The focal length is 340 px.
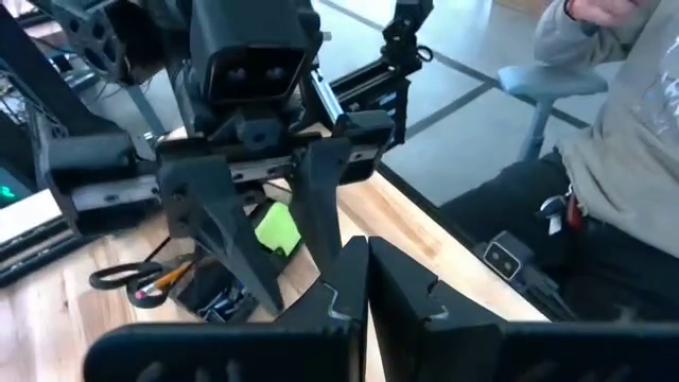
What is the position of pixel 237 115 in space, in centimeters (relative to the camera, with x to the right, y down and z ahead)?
(-5.1, -3.8, 16.7)

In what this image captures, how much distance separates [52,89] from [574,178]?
0.851 metres

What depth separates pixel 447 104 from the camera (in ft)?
6.812

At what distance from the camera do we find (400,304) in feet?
0.232

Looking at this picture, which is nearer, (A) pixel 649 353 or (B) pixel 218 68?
(A) pixel 649 353

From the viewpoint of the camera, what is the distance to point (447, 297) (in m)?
0.066

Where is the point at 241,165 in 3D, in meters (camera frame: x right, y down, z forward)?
(-0.053, -0.015, 0.181)

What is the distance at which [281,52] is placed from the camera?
147mm

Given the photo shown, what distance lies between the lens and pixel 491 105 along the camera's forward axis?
204.3 centimetres

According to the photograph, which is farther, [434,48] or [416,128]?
[434,48]

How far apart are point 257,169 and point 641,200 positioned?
68.7 centimetres

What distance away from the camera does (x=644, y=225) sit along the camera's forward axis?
58.3cm

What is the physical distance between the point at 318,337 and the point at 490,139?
6.603 ft

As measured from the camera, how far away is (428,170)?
5.733ft

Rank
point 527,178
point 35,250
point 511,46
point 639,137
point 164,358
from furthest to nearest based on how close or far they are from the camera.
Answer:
1. point 511,46
2. point 527,178
3. point 639,137
4. point 35,250
5. point 164,358

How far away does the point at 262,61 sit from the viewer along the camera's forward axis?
0.147 metres

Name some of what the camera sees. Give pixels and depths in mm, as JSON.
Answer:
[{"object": "orange pencil", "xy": [171, 278], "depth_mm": 366}, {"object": "seated person", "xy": [626, 139], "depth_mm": 594}]

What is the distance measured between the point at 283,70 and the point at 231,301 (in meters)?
0.357
